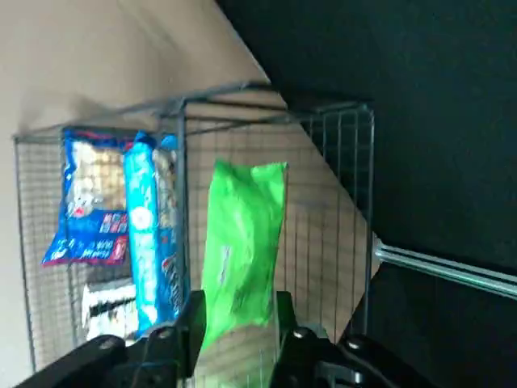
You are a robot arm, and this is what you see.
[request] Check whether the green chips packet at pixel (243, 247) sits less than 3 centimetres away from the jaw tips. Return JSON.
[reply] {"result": false}
